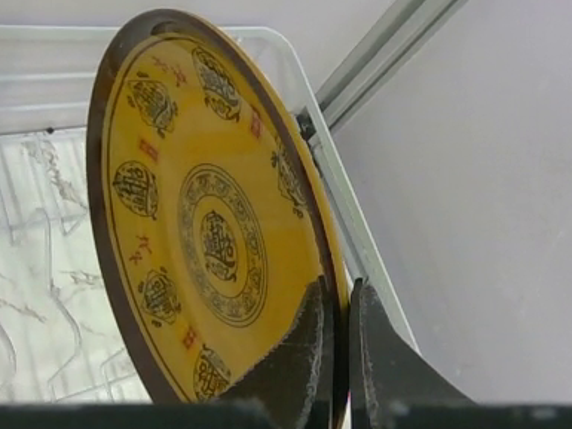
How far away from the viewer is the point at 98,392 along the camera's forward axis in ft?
1.240

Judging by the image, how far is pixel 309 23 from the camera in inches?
16.83

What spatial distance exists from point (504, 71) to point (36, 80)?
1.003ft

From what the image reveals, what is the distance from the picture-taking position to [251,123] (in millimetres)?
168

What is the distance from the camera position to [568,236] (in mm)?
380

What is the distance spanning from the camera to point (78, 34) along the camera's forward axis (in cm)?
34.6

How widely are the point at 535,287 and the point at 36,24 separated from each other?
1.195 feet

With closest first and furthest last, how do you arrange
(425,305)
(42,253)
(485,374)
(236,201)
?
(236,201), (42,253), (485,374), (425,305)

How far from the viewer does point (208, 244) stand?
20.2 cm

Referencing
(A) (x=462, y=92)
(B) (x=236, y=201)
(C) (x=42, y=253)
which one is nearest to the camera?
(B) (x=236, y=201)

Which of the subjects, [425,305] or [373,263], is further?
[425,305]

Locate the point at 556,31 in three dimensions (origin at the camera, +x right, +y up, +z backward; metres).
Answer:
(0.175, 0.118, -0.357)

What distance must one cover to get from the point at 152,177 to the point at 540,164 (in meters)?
0.283

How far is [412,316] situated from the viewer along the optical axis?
20.88 inches

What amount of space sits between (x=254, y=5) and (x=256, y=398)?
345mm

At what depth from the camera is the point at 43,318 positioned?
1.254ft

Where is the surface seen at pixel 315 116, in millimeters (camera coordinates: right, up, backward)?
(21, 68, -403)

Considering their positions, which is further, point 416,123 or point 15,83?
point 416,123

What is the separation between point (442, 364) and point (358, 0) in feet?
1.043

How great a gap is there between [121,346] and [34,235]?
9.3 centimetres

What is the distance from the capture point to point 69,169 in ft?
1.403

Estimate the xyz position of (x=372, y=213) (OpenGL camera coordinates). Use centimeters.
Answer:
(8.3, 0.1, -54.7)

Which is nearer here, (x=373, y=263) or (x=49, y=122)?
(x=373, y=263)
